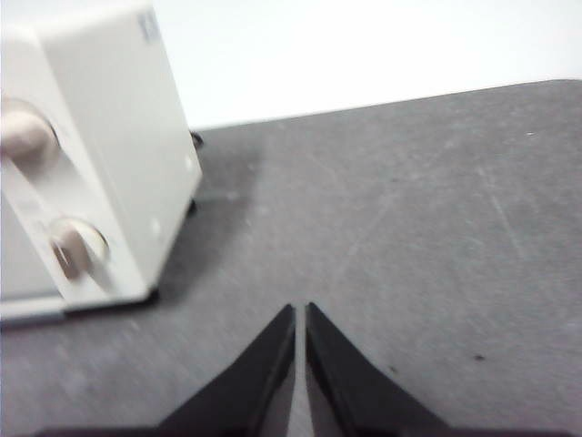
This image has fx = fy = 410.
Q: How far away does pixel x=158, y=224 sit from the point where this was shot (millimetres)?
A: Depth: 329 mm.
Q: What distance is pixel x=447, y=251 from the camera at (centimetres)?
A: Depth: 33.7 cm.
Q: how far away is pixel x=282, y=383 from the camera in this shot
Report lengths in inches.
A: 3.5 in, roughly.
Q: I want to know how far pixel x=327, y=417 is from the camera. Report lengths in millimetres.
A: Its depth is about 80 mm.
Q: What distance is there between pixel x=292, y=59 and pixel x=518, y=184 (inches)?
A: My estimate is 15.8 in.
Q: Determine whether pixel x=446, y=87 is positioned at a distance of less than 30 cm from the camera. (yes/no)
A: No.
